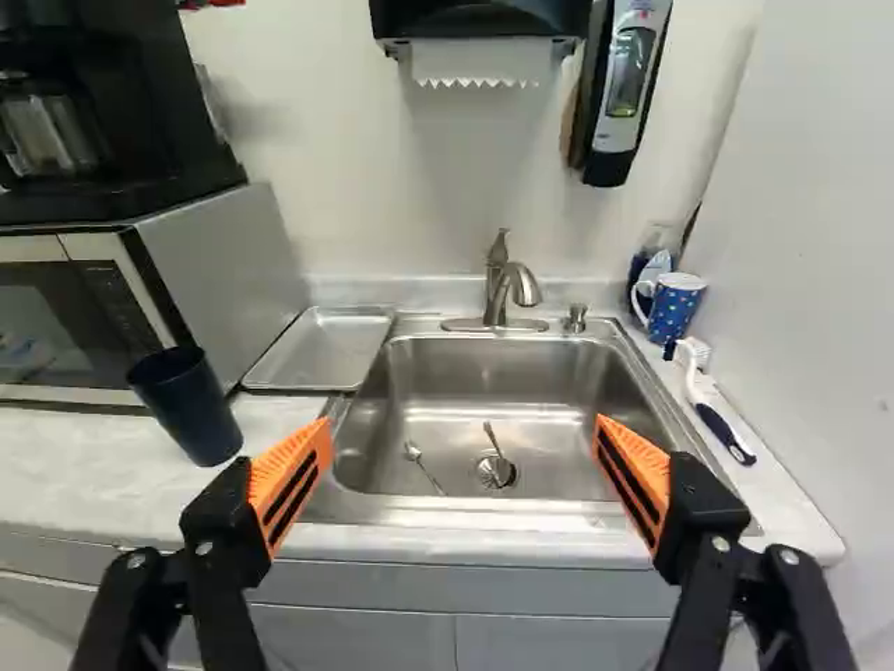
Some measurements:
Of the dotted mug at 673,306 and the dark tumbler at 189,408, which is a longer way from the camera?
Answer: dotted mug
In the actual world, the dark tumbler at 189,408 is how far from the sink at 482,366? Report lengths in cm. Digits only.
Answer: 52.5
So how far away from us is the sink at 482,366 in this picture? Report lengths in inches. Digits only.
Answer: 29.9
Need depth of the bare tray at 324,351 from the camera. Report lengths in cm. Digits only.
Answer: 70.2
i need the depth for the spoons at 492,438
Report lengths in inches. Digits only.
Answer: 29.7
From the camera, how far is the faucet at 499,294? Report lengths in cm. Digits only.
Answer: 68.8
